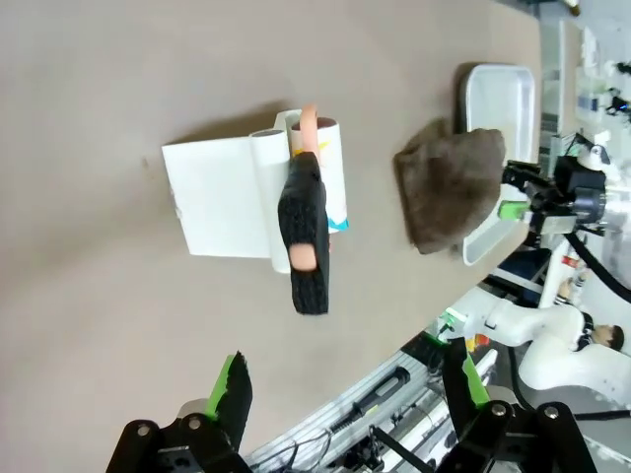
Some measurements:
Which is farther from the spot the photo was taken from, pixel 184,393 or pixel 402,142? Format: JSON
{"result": "pixel 402,142"}
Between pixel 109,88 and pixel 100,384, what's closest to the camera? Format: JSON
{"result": "pixel 109,88"}
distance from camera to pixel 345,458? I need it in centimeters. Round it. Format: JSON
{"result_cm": 93}
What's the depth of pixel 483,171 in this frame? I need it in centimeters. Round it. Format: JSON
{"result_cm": 42}
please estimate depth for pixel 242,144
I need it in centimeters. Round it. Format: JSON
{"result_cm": 25}
